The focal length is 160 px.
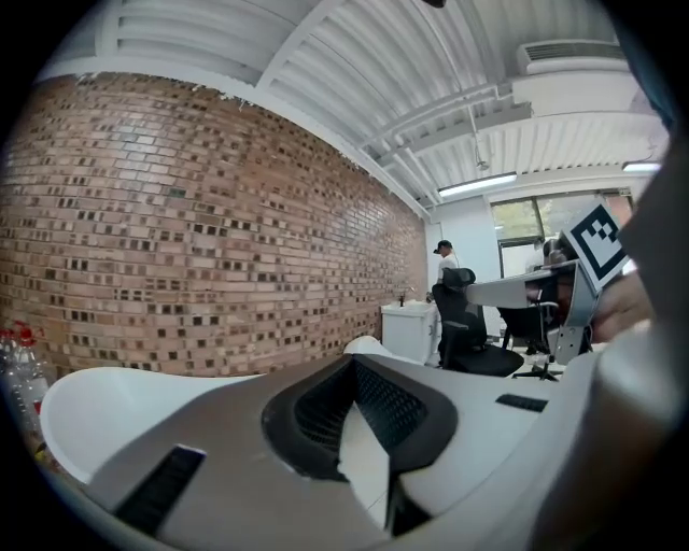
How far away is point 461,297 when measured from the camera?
1.31 meters

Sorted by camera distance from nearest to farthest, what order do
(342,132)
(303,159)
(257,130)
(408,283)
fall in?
(257,130), (303,159), (342,132), (408,283)

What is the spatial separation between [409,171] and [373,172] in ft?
1.89

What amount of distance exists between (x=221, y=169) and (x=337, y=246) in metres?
1.05

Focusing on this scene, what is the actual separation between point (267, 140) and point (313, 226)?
30.60 inches

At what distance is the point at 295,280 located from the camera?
3.658ft

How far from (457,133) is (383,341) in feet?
8.79

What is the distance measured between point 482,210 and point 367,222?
257.0 cm

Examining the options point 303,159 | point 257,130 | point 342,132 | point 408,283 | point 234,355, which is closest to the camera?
point 234,355

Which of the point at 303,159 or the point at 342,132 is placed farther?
the point at 342,132

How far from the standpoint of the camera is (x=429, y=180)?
2.19 meters

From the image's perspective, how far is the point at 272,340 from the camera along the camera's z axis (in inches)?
37.59

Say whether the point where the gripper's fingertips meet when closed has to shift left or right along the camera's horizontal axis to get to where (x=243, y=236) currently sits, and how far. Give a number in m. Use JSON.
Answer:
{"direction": "left", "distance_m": 0.640}

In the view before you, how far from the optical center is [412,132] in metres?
1.64

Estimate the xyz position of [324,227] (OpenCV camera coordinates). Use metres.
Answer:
(-0.203, -0.346, 1.341)

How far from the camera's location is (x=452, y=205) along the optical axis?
2.95 m

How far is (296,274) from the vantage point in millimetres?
1125

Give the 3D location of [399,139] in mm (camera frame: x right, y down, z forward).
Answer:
(569, -1440, 1488)

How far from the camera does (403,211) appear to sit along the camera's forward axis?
2.56 metres

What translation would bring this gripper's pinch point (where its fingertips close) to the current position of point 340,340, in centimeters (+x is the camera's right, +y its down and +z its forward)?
(-7.9, 59.2, 127.2)

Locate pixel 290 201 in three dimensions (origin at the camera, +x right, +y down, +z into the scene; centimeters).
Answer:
(-43.1, -49.3, 111.3)

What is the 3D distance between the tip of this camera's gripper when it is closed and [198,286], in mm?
980

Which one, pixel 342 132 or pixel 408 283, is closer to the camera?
pixel 342 132

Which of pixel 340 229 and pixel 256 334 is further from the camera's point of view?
pixel 340 229

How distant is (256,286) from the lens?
3.003 feet

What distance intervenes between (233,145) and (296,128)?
0.65 meters

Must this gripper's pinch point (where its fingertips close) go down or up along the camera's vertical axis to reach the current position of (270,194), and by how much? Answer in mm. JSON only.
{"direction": "up", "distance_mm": 567}
